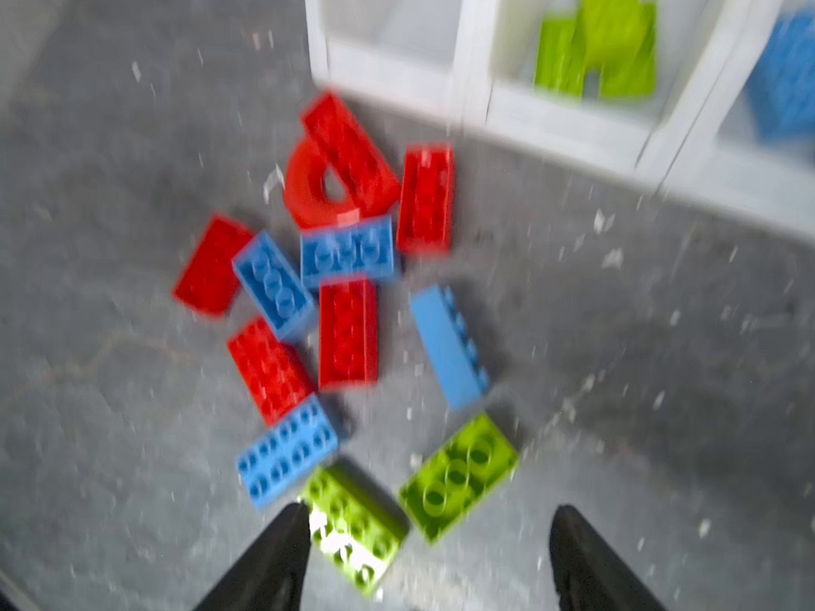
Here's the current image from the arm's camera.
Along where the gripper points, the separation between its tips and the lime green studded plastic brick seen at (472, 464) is 8.3 cm.
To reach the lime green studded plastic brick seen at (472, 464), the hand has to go right.
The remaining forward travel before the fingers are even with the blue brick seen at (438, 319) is 12.6 cm.
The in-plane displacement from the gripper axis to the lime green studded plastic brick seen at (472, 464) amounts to 2.3 cm to the right and 7.4 cm down.
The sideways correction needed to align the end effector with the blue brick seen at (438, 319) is 0.6 cm to the right.
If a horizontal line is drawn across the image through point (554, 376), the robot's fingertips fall below it.
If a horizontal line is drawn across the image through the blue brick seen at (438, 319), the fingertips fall below it.
